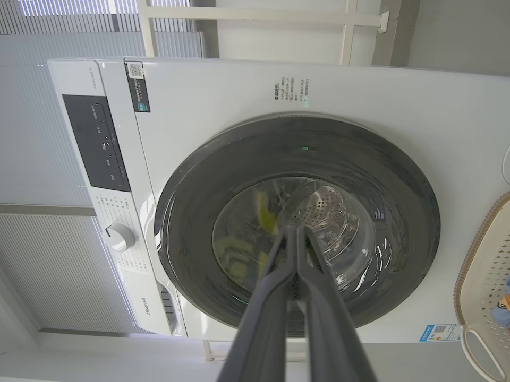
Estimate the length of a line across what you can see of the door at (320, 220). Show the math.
Actual size ≈ 42.7 cm
Edges: (156, 220), (440, 221)
Size in pixels = √((440 - 156)² + (221 - 220)²) = 284 px
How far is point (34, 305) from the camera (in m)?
2.095
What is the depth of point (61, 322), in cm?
216.7
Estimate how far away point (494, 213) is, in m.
0.413
